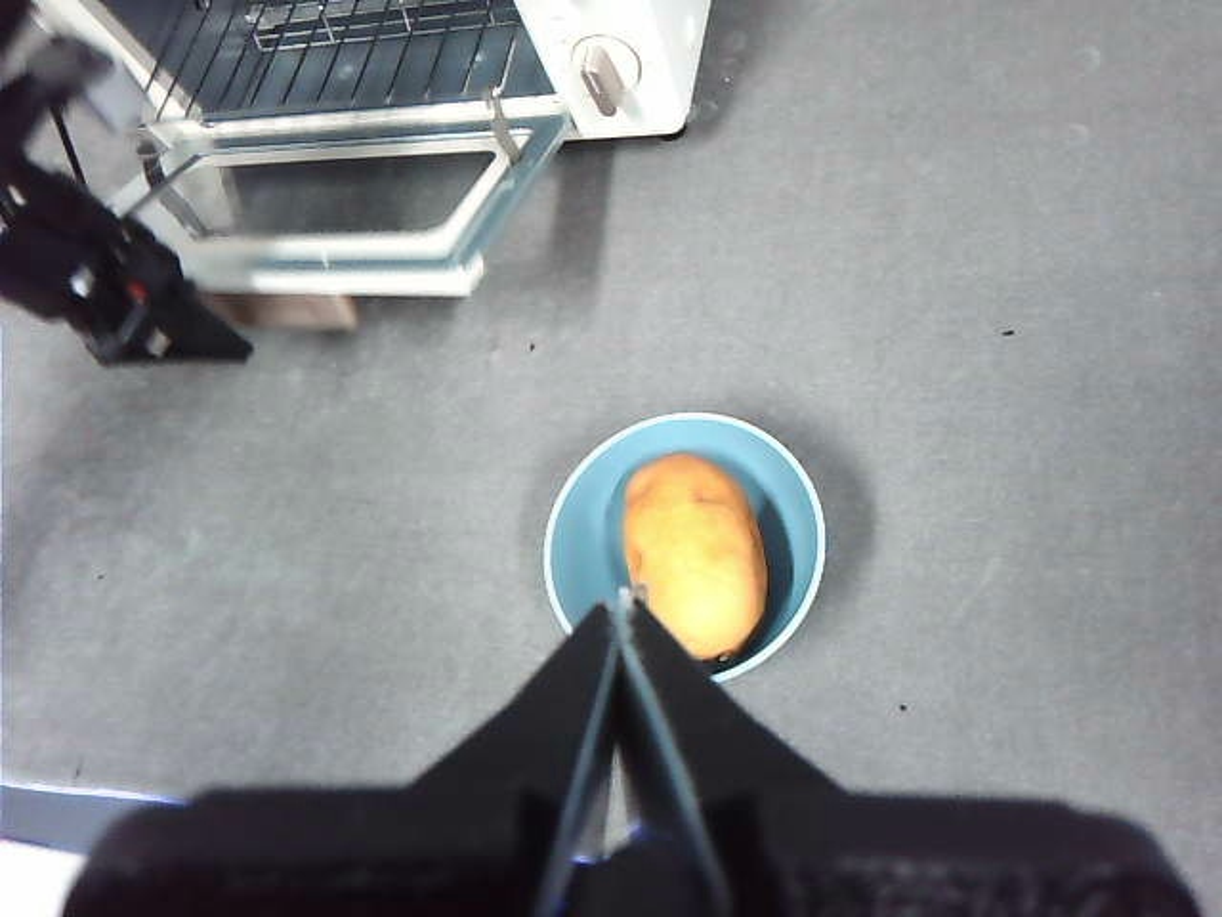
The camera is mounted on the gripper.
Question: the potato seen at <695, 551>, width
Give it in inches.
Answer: 2.3 inches

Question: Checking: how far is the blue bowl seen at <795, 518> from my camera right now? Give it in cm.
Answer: 37.1 centimetres

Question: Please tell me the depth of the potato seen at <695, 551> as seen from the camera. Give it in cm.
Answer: 34.9 centimetres

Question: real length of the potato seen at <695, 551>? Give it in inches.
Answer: 3.6 inches

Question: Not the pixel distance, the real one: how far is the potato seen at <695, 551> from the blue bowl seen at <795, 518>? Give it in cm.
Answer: 5.1 centimetres

